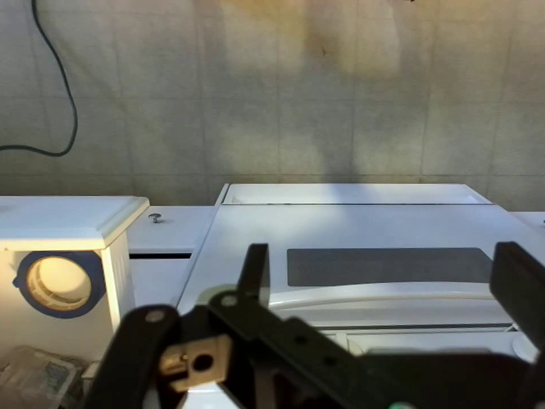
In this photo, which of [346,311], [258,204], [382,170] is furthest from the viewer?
[382,170]

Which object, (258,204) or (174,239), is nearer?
(174,239)

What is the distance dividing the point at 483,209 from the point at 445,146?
12.81 inches

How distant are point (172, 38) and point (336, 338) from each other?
99.0 centimetres

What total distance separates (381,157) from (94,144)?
0.88 metres

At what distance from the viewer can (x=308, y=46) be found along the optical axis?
1194 mm

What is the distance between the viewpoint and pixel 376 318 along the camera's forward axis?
0.58 meters

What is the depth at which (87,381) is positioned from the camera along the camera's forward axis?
2.020 ft

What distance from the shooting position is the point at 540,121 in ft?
4.07

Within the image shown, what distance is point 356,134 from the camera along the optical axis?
1271 mm

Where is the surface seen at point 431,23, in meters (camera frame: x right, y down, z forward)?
(0.454, -0.519, 1.163)

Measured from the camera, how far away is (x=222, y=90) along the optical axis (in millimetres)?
1240

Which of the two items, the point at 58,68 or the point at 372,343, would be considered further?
the point at 58,68

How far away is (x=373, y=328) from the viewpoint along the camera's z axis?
0.57m

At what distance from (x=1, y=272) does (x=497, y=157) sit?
4.288ft

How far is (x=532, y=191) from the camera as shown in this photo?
1.32 m

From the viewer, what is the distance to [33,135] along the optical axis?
130.4 centimetres

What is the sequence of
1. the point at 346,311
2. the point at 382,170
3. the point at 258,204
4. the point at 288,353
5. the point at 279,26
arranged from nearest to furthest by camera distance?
the point at 288,353
the point at 346,311
the point at 258,204
the point at 279,26
the point at 382,170

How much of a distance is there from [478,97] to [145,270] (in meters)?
1.06

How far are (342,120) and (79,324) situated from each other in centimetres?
91.2

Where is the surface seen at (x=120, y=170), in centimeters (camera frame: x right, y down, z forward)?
(-46.9, -10.5, 133.3)

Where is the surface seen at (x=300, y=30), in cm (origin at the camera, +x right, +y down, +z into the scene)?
(8.0, -49.2, 118.0)

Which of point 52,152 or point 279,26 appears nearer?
point 279,26
